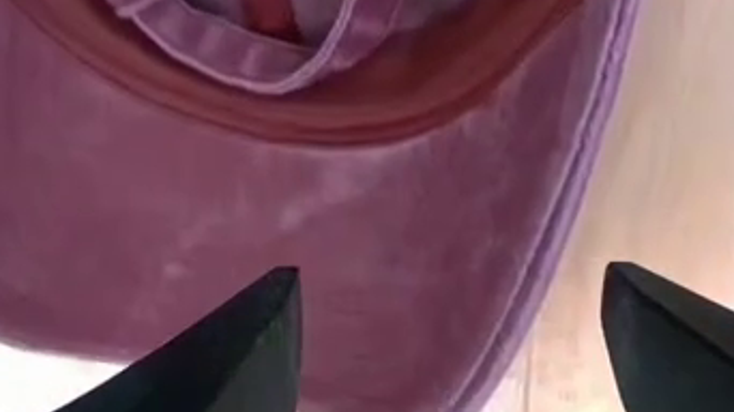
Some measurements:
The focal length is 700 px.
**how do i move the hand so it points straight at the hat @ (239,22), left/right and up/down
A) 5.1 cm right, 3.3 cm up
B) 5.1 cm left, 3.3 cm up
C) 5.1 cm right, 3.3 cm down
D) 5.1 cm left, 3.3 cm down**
B)

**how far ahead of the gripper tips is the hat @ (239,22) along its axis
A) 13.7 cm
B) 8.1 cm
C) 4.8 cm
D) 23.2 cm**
B)

